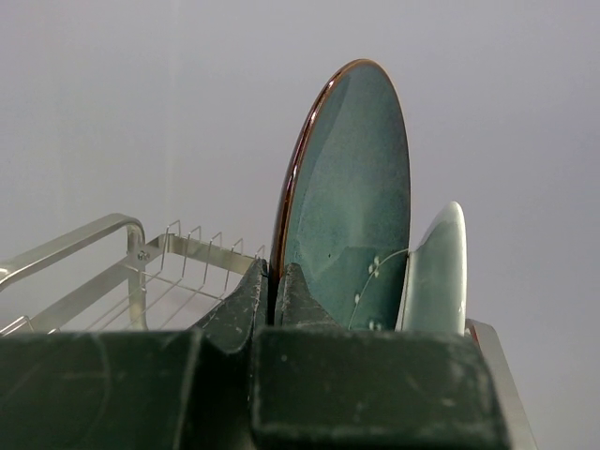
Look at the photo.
**Determine the distance from point 132,113 to point 43,324. In millimetres, please.**
approx. 321 mm

**Determine the distance from point 182,292 to point 245,126. In millimetres, please.**
approx. 306 mm

**Determine the distance from point 33,211 to point 42,241. In millimetres, please.**
approx. 56 mm

**For this photo, is point 33,211 or point 236,78 closer to the camera?**
point 236,78

